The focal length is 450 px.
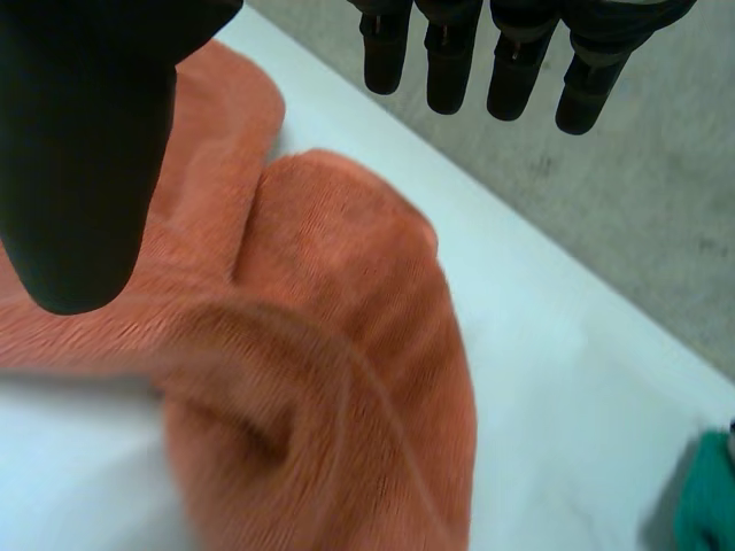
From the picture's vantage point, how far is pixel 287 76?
60.7 cm

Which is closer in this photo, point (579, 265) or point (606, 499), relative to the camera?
point (606, 499)

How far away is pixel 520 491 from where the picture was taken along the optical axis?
25.7 centimetres

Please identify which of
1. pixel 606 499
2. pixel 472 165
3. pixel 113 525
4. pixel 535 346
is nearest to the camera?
pixel 113 525

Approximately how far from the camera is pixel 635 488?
30.2 centimetres

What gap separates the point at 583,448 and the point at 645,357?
8.49 inches

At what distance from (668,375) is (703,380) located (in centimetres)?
7.3

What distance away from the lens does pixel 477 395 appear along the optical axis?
11.78 inches

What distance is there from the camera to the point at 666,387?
43.6 cm

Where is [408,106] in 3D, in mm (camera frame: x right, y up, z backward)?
(67, 246, -671)

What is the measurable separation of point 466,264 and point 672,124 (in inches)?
11.94

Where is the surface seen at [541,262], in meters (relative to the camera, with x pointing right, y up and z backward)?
(0.209, 0.011, -0.530)

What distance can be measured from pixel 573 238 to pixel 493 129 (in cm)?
18.1

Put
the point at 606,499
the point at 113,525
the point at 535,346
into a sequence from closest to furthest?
the point at 113,525, the point at 606,499, the point at 535,346

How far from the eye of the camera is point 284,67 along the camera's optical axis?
0.627 m

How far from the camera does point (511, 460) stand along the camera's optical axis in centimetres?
27.0

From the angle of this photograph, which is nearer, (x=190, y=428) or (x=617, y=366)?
(x=190, y=428)

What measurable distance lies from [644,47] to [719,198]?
0.187m

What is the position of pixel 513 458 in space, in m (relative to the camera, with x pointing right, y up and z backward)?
(0.091, -0.113, -0.273)

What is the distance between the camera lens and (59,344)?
0.538ft

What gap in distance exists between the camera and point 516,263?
1.611 ft

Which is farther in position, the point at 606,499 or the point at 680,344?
the point at 680,344

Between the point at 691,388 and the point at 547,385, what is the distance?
237 mm
